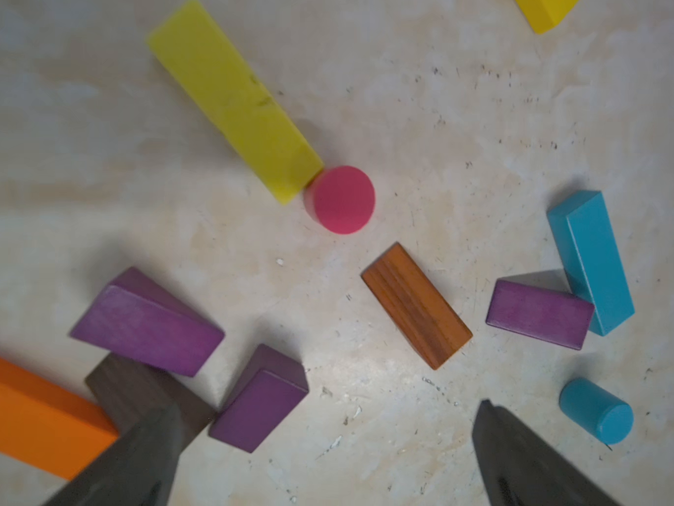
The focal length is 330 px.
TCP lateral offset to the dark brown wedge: left 3.5 inches
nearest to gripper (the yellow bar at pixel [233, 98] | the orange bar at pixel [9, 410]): the yellow bar
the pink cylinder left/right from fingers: right 0.5 inches
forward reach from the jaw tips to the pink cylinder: 3.1 inches
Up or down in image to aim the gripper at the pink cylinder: up
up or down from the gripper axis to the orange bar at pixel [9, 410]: down
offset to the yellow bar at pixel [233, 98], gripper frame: left 1.5 inches; up 2.8 inches; forward 3.6 inches
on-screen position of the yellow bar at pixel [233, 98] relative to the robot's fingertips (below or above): above
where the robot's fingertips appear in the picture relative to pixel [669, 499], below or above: above
